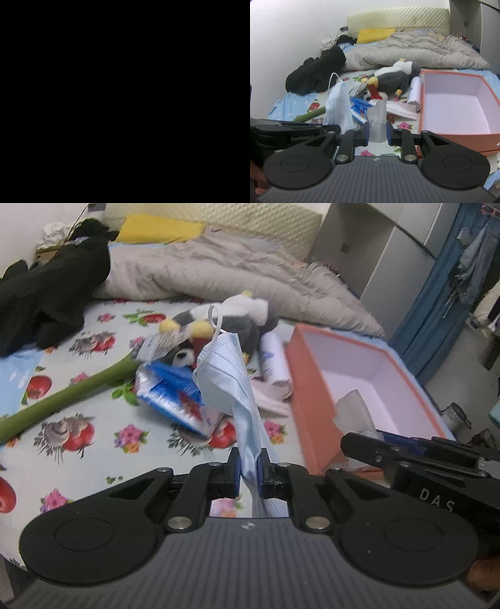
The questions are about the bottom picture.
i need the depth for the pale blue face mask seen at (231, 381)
Roughly 0.166 m.
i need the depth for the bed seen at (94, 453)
Roughly 0.302 m.
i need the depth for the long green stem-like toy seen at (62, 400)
Roughly 0.325 m.
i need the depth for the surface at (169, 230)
Roughly 1.300 m.
